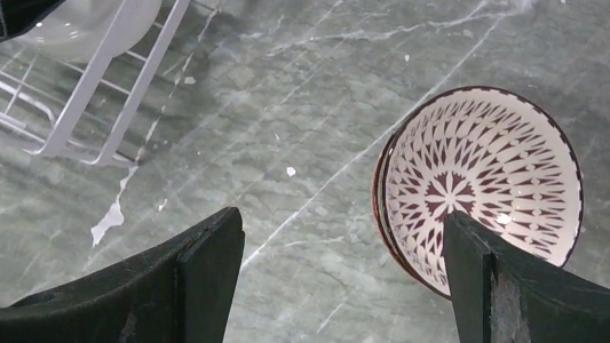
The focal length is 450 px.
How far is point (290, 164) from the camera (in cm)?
35.9
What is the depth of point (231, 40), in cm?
36.9
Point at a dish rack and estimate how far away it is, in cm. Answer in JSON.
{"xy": [49, 109], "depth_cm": 36.3}
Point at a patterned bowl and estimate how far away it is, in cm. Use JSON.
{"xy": [480, 152], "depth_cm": 27.4}
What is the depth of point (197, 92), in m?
0.36
